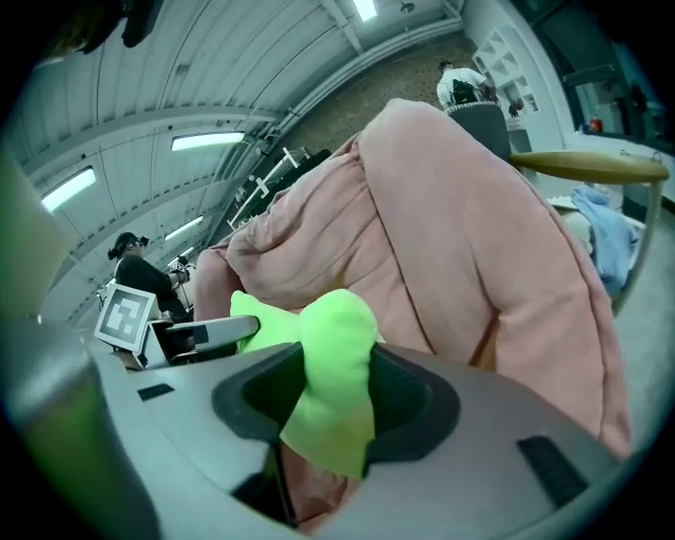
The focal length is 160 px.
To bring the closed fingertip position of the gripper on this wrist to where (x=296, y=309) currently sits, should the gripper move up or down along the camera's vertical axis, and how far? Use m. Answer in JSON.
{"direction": "down", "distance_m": 0.042}

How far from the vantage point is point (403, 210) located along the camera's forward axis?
180mm

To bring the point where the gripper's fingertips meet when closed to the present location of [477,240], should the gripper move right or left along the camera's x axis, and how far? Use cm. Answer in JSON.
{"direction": "right", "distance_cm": 12.0}

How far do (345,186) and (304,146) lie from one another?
3543 mm

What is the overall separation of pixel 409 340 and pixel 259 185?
148.15 inches

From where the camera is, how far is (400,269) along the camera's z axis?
0.236 m

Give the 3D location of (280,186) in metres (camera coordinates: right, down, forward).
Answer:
(-0.288, -0.392, 0.703)

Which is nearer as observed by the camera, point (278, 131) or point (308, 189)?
point (308, 189)

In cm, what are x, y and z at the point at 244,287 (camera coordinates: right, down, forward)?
(-22.8, 5.1, 34.9)

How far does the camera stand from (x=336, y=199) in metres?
0.244

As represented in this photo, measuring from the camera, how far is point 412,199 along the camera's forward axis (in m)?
0.161

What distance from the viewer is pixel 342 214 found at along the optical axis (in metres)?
0.247

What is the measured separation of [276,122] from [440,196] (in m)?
3.684

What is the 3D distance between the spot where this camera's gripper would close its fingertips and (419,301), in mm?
137

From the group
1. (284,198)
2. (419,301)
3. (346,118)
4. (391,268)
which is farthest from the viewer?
(346,118)

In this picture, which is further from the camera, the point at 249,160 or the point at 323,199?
the point at 249,160

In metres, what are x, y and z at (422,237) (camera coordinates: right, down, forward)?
(0.091, -0.031, 0.160)

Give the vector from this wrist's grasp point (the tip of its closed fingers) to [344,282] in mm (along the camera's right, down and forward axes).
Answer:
(16, -25, 172)

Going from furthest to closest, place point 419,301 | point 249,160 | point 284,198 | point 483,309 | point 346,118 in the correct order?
point 249,160 > point 346,118 > point 284,198 > point 419,301 > point 483,309

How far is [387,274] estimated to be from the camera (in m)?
0.244

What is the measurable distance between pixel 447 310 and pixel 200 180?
14.753 ft

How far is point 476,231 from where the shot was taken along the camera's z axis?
0.106 m

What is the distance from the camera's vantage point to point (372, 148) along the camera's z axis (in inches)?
7.95

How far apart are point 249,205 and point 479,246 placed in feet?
14.606

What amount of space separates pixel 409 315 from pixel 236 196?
4.552m

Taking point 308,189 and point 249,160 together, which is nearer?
point 308,189

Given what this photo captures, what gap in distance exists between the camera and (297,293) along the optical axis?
0.976 feet
